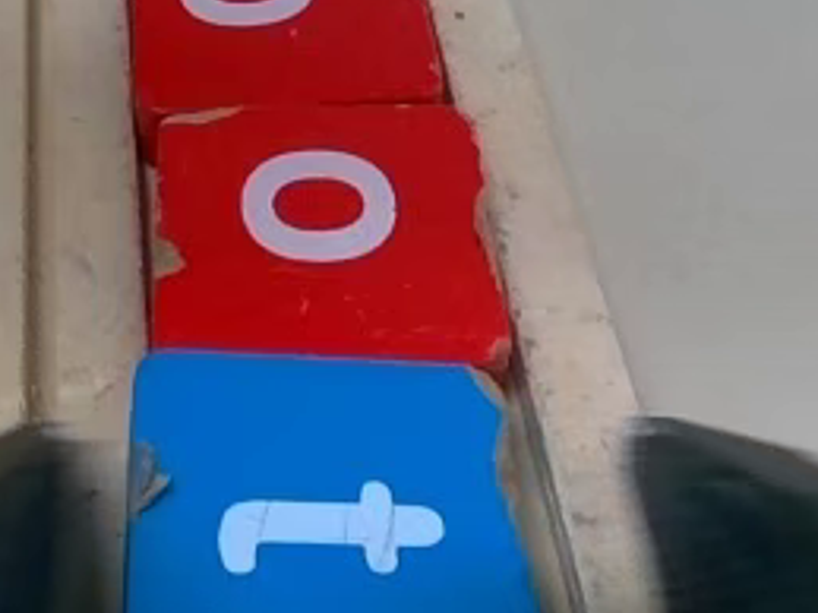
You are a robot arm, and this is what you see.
- Ignore everything else; how wide is the red block at [317, 225] in centimetres?
= 2.9
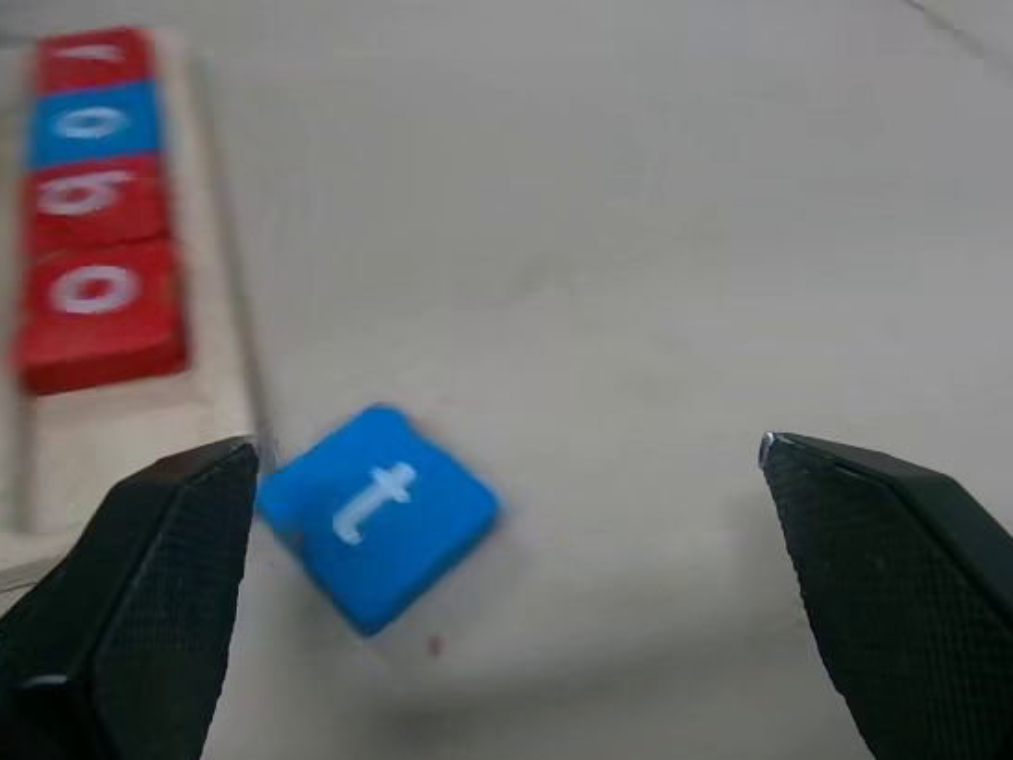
- Ignore everything else; how wide is the blue block at [374, 509] in centimetres?
= 2.9
